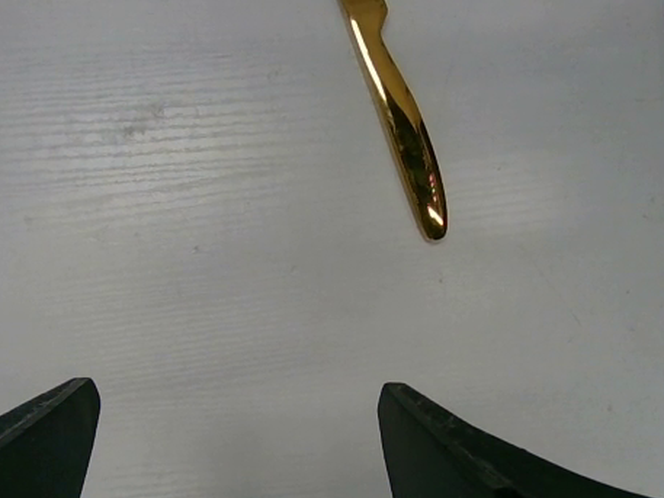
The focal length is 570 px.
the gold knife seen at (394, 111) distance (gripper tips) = 16.5 cm
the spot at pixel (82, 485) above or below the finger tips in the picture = below
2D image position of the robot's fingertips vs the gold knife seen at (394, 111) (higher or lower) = lower
